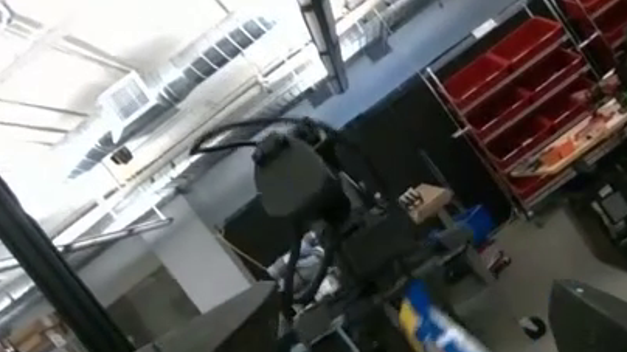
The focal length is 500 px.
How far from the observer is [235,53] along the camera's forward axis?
13.524 feet

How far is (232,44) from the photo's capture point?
4.03 metres

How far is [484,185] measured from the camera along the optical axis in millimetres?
4112

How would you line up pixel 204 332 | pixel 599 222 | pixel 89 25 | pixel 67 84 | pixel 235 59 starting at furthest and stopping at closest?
pixel 235 59
pixel 67 84
pixel 89 25
pixel 599 222
pixel 204 332

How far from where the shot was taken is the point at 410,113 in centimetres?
420.7

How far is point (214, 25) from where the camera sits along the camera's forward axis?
3969mm

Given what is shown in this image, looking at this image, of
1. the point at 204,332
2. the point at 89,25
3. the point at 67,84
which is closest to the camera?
the point at 204,332

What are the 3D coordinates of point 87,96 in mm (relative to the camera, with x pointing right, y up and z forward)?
(-1649, 573, 3914)

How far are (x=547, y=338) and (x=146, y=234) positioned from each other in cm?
376.8

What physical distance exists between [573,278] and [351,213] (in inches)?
115.62

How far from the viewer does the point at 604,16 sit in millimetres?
3771

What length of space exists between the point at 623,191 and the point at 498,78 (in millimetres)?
1653

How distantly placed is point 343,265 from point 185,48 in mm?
3825

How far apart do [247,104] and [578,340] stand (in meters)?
4.65

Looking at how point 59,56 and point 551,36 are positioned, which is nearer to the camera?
point 59,56

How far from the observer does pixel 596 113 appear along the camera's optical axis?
2.98 m

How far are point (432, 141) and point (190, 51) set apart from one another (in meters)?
2.03

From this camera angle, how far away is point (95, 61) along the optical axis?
11.797 ft

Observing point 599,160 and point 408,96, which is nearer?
point 599,160

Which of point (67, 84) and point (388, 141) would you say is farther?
point (388, 141)

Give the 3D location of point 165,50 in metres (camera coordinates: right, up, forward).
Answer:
(-1.085, 0.923, 3.918)

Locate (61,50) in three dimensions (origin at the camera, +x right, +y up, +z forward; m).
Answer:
(-1.557, 0.773, 3.340)

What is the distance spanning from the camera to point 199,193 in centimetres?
497.6
